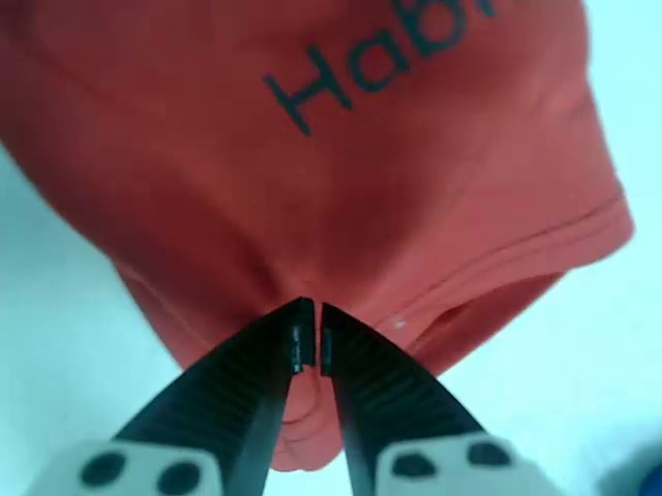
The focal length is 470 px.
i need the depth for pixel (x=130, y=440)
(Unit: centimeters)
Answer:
Looks like 8.0 cm.
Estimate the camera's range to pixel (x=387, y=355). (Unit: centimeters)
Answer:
10.8 cm or so.
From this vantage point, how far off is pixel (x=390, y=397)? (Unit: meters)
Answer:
0.094 m from the camera.
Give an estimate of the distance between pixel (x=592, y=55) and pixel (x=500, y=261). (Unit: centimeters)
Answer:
7.0 cm
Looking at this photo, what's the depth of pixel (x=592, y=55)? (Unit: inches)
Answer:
I'd estimate 5.7 in.
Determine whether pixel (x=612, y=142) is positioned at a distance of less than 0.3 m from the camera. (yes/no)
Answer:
Yes.
